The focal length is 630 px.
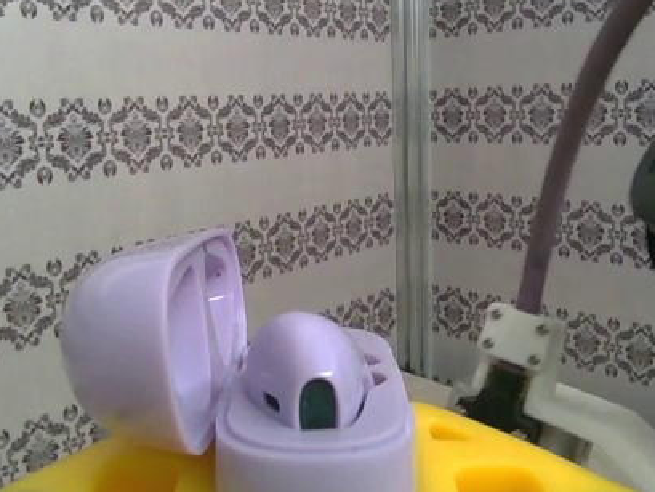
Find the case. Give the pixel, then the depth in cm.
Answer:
(317, 489), 5.8 cm

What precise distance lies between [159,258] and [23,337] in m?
0.517

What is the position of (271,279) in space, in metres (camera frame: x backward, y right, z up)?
(-0.721, -0.064, -0.038)

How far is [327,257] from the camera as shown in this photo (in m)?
0.784

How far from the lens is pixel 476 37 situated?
0.770 m

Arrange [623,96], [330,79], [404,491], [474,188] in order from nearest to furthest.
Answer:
[404,491]
[623,96]
[330,79]
[474,188]

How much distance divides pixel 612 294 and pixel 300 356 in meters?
0.735

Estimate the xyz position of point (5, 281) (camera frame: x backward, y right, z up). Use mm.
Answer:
(-506, -261, -29)

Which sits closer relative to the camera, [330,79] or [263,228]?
[263,228]

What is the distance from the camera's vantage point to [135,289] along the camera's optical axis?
64 mm

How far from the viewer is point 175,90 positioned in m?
0.599

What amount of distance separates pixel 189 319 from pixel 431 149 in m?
0.804

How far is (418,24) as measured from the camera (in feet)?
2.659

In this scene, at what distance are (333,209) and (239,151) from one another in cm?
16.5

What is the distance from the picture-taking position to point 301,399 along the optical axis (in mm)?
62

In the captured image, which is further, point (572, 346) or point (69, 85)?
point (572, 346)

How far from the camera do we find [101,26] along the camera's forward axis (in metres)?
0.536

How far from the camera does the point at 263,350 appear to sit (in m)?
0.068
